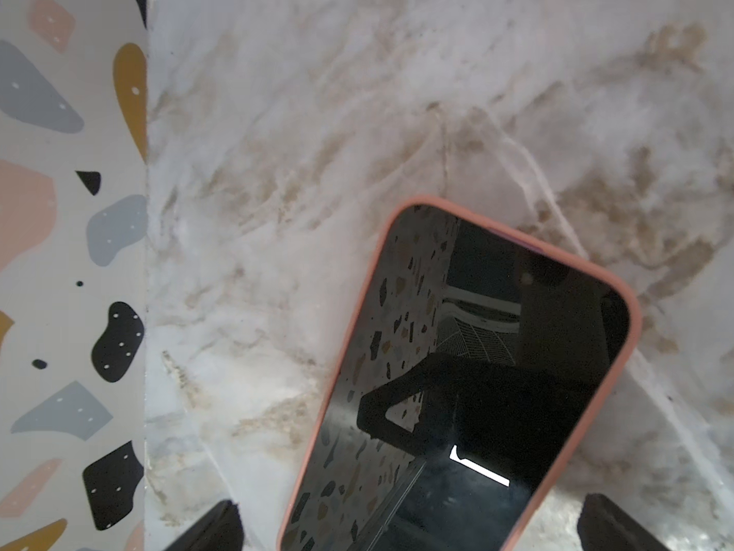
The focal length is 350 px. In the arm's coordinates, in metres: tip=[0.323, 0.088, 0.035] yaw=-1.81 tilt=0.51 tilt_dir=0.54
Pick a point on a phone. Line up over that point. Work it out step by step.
Phone: at (456, 398)
Spot straight below the gripper: (428, 484)
Gap right in the picture ≈ 0.009 m
Gap up in the picture ≈ 0.028 m
Picture right, in the arm's axes = (cos(yaw), sin(yaw)) = (cos(-1.81), sin(-1.81)) = (-0.237, -0.972)
Picture up, in the arm's axes = (-sin(yaw), cos(yaw)) = (0.972, -0.237)
Move = gap right × picture right + gap up × picture up = 0.009 × (-0.237, -0.972) + 0.028 × (0.972, -0.237) = (0.025, -0.015) m
Target = tip + move = (0.323, 0.088) + (0.025, -0.015) = (0.348, 0.073) m
Length of the move = √(0.025² + (-0.015)²) = 0.029 m
Lined up to begin with (within 0.02 m)? 0.029 ≥ 0.02, so no
